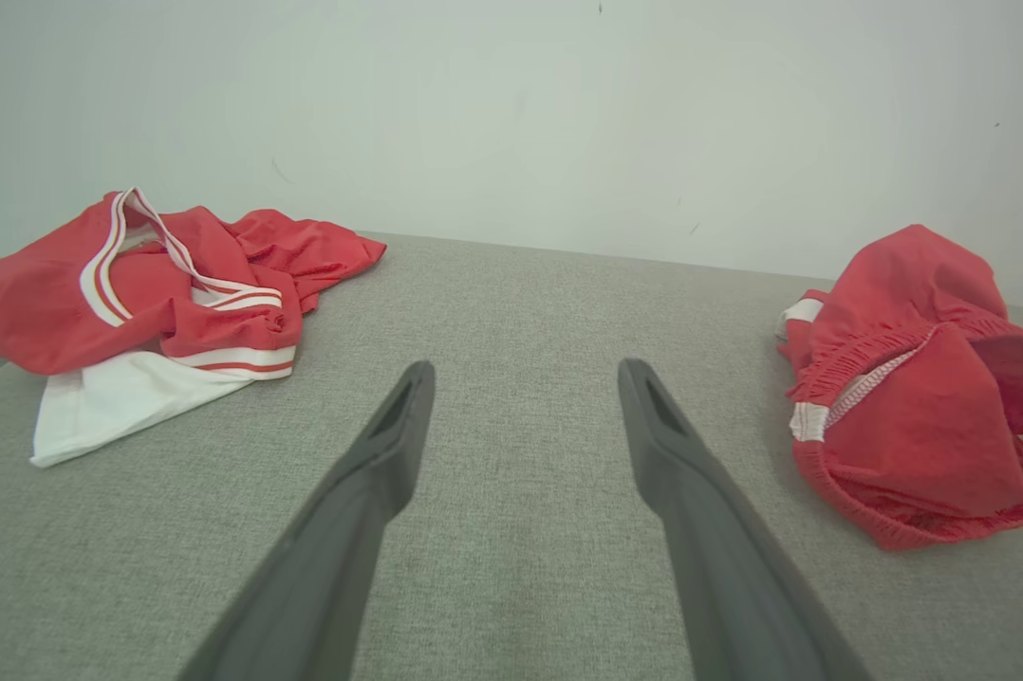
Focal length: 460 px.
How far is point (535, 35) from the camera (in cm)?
55.0
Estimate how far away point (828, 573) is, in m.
0.21
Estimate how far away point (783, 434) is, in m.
0.27
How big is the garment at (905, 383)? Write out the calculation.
Physical span: about 14.9 cm
Edges: (834, 287), (1011, 527)
Span in the image = sqrt((1011 - 834)^2 + (527 - 287)^2) = 298 px
